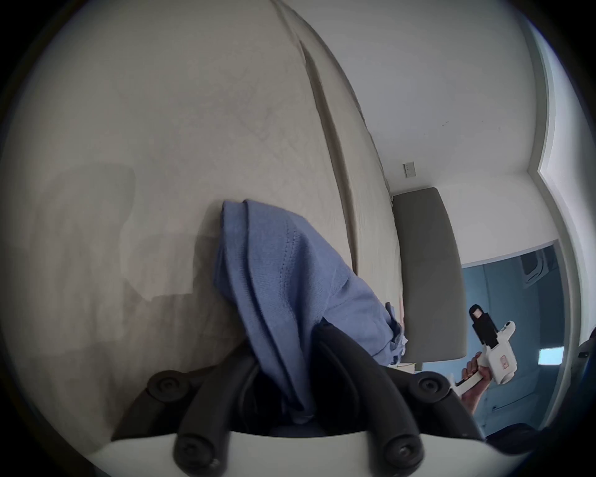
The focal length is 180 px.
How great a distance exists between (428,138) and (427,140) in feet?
0.070

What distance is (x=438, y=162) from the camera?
1147 millimetres

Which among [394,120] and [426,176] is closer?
[394,120]

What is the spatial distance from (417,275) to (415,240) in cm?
30.4

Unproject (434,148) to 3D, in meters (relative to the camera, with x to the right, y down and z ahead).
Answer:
(1.137, -0.760, 1.064)

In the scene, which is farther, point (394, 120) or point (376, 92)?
point (394, 120)

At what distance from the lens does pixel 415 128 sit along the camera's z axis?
3.216 ft

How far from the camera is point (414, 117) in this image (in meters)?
0.912

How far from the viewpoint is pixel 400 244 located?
1315mm

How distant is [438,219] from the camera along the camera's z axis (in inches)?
47.19

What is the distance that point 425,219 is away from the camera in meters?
1.278

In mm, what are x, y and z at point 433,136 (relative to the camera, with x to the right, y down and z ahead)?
(1073, -821, 976)

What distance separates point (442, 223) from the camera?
1164 mm

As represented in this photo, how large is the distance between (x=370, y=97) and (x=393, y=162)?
2.044ft

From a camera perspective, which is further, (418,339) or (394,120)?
(394,120)

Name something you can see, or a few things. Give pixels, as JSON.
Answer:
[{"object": "blue cloth", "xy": [283, 277]}]

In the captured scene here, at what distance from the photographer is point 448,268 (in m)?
0.983

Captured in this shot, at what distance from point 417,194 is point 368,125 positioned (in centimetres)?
82.6
